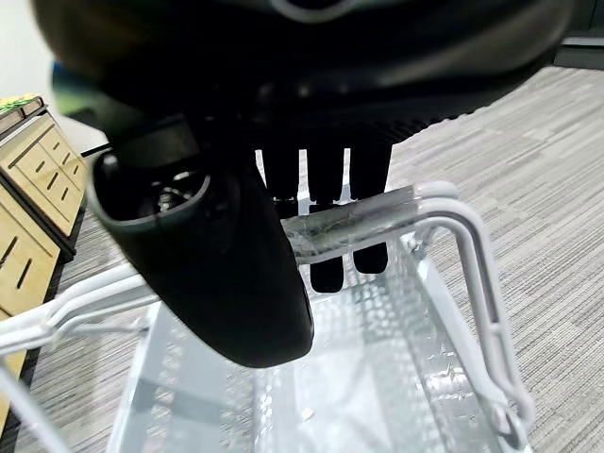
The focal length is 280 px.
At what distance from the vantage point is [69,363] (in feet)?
3.242

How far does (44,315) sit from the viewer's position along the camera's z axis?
0.130 metres

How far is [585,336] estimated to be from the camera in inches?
24.58

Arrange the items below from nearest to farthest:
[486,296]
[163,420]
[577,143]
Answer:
1. [486,296]
2. [163,420]
3. [577,143]

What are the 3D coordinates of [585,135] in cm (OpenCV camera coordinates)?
(121.3, -42.6, 119.9)

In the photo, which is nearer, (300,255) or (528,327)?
(300,255)

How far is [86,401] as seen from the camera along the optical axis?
0.853 metres

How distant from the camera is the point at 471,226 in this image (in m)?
0.112

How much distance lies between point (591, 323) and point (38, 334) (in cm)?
94.7

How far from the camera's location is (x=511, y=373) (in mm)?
136

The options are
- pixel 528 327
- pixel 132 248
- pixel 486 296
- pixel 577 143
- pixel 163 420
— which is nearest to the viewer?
pixel 132 248

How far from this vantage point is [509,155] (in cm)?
124.4

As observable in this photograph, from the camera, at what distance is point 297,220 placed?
100 millimetres

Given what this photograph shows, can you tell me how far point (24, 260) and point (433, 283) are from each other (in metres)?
1.486

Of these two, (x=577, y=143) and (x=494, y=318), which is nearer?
(x=494, y=318)

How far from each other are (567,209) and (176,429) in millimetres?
1209

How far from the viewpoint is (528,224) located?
3.007ft

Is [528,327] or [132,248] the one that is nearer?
[132,248]

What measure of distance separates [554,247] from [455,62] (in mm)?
1046

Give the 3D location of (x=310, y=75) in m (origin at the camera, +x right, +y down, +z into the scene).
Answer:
(0.002, -0.029, 0.052)

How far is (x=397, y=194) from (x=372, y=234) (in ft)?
0.058

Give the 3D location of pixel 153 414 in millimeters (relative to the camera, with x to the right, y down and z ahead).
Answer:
(-121, 147, 233)

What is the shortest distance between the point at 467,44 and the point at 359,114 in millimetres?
21
